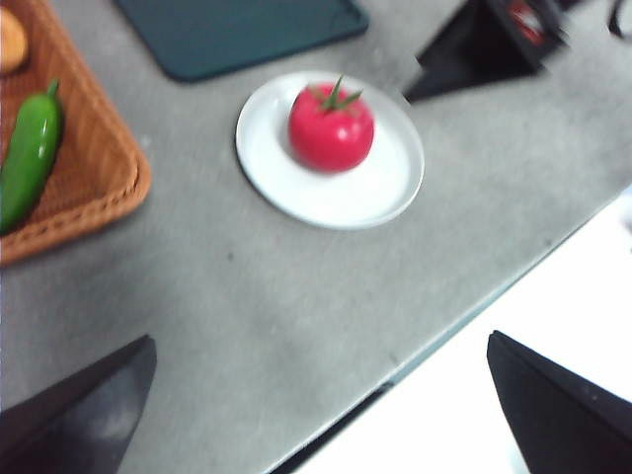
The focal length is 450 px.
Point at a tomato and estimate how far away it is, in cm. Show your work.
Pixel: (330, 123)
Endpoints: (319, 84), (342, 170)
Apparent size = √((342 − 319)² + (170 − 84)²) = 89 px
Physical size ≈ 8.1 cm
Depth = focal length × physical size / apparent size = 450 × 8.1 / 89 = 41.0 cm
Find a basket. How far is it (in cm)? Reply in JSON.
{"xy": [100, 180], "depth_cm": 35.5}
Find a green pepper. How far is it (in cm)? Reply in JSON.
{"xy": [30, 160], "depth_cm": 33.3}
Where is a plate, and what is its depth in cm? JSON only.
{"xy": [358, 197], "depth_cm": 42.8}
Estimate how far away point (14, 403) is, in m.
0.292
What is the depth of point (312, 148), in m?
0.395
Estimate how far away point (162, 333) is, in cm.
33.3
